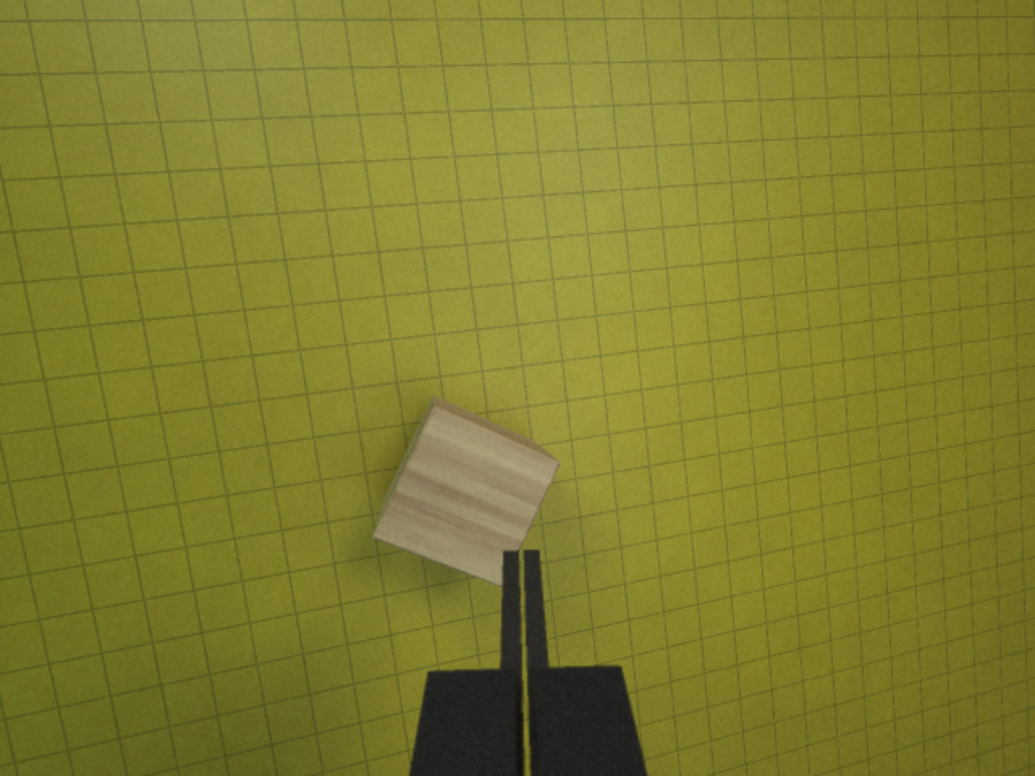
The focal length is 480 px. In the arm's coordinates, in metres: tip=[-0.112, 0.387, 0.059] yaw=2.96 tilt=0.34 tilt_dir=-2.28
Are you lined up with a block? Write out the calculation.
Block: pixel (464, 492)
Spot straight below the gripper: (480, 484)
Gap right in the image ≈ -0.007 m
Gap up in the image ≈ -0.003 m
Image right, in the arm's axes = (cos(yaw), sin(yaw)) = (cos(2.96), sin(2.96)) = (-0.984, 0.181)
Image up, in the arm's axes = (-sin(yaw), cos(yaw)) = (-0.181, -0.984)
Move = gap right × image right + gap up × image up = -0.007 × (-0.984, 0.181) + (-0.003) × (-0.181, -0.984) = (0.007, 0.002) m
New position = tip + move = (-0.112, 0.387) + (0.007, 0.002) = (-0.105, 0.389) m
Length of the move = √(0.007² + 0.002²) = 0.007 m
Lined up (within 0.02 m)? 0.007 < 0.02, so yes
